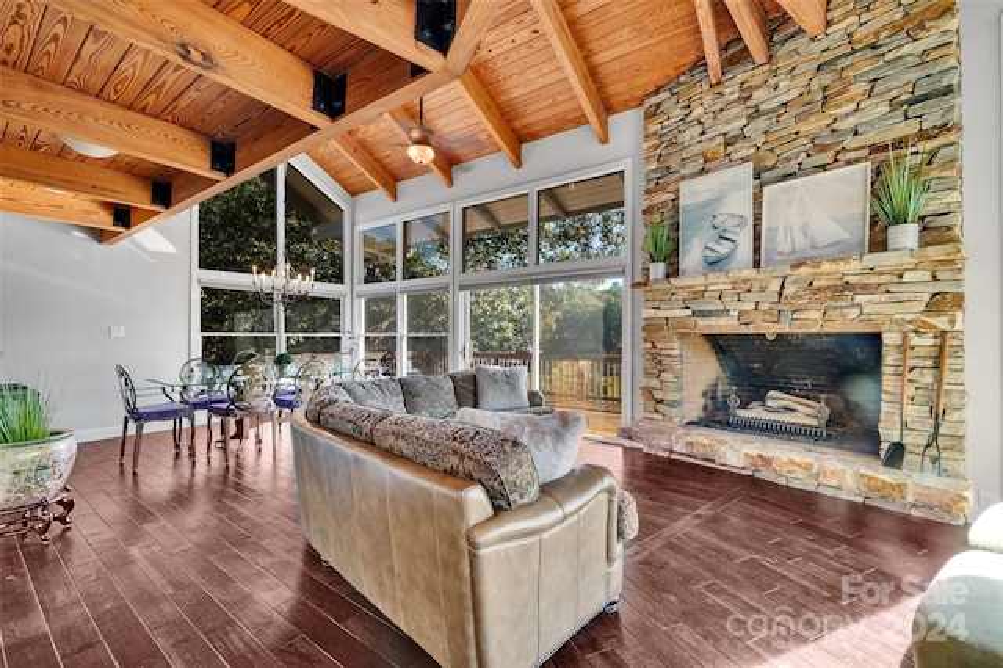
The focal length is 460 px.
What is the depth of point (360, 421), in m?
2.180
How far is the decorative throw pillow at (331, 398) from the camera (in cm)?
254.1
